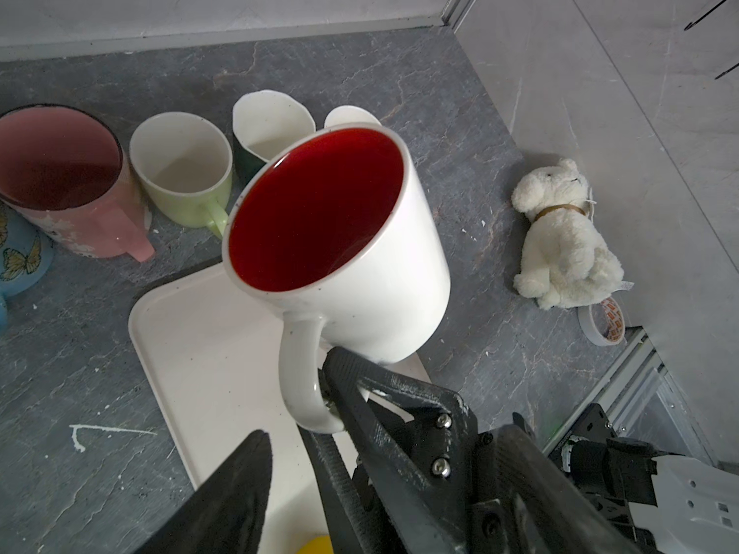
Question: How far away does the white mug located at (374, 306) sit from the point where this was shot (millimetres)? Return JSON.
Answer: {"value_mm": 125}

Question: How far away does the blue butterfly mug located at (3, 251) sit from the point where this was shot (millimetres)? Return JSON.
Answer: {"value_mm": 262}

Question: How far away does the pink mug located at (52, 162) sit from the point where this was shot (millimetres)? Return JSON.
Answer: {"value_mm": 291}

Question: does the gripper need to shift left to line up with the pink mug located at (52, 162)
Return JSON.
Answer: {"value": true}

